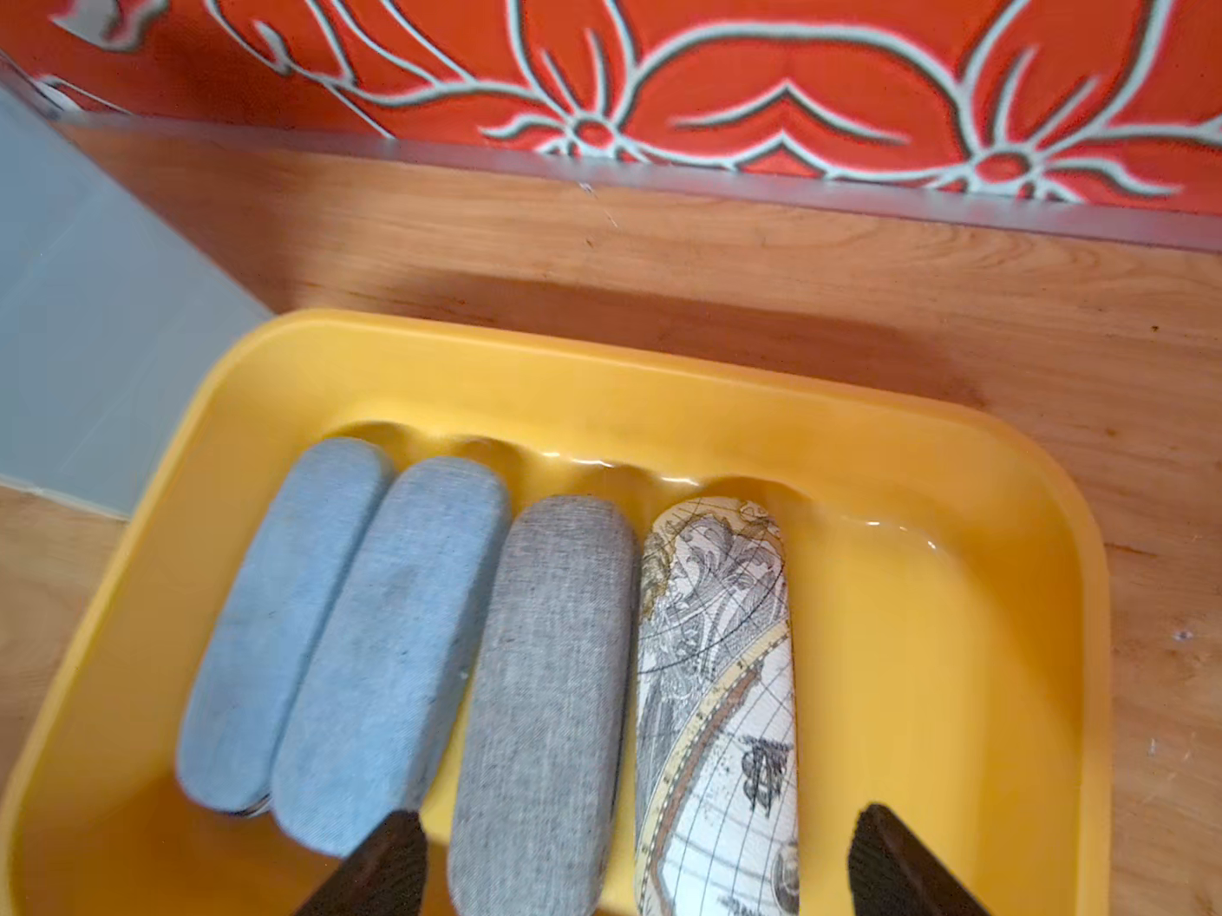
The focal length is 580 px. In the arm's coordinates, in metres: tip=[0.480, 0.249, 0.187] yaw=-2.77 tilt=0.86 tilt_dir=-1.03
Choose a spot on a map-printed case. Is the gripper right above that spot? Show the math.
Map-printed case: at (715, 719)
Where the gripper would land: (708, 799)
Gap right in the image ≈ 0.004 m
Gap up in the image ≈ 0.025 m
Image right, in the arm's axes = (cos(yaw), sin(yaw)) = (cos(-2.77), sin(-2.77)) = (-0.932, -0.363)
Image up, in the arm's axes = (-sin(yaw), cos(yaw)) = (0.363, -0.932)
Move = gap right × image right + gap up × image up = 0.004 × (-0.932, -0.363) + 0.025 × (0.363, -0.932) = (0.005, -0.025) m
Goal = tip + move = (0.480, 0.249) + (0.005, -0.025) = (0.485, 0.224) m
Distance to move = √(0.005² + (-0.025)²) = 0.025 m
Lined up (within 0.02 m)? 0.025 ≥ 0.02, so no
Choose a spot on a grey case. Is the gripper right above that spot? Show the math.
Grey case: at (544, 711)
Where the gripper would land: (708, 799)
Gap right in the image ≈ -0.061 m
Gap up in the image ≈ 0.027 m
Image right, in the arm's axes = (cos(yaw), sin(yaw)) = (cos(-2.77), sin(-2.77)) = (-0.932, -0.363)
Image up, in the arm's axes = (-sin(yaw), cos(yaw)) = (0.363, -0.932)
Move = gap right × image right + gap up × image up = -0.061 × (-0.932, -0.363) + 0.027 × (0.363, -0.932) = (0.067, -0.003) m
Goal = tip + move = (0.480, 0.249) + (0.067, -0.003) = (0.547, 0.246) m
Distance to move = √(0.067² + (-0.003)²) = 0.067 m
Lined up (within 0.02 m)? 0.067 ≥ 0.02, so no
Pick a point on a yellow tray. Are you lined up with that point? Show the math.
Yellow tray: at (636, 358)
Where the gripper would land: (708, 799)
Gap right in the image ≈ -0.019 m
Gap up in the image ≈ 0.146 m
Image right, in the arm's axes = (cos(yaw), sin(yaw)) = (cos(-2.77), sin(-2.77)) = (-0.932, -0.363)
Image up, in the arm's axes = (-sin(yaw), cos(yaw)) = (0.363, -0.932)
Move = gap right × image right + gap up × image up = -0.019 × (-0.932, -0.363) + 0.146 × (0.363, -0.932) = (0.071, -0.129) m
Goal = tip + move = (0.480, 0.249) + (0.071, -0.129) = (0.551, 0.120) m
Distance to move = √(0.071² + (-0.129)²) = 0.147 m
Lined up (within 0.02 m)? 0.147 ≥ 0.02, so no
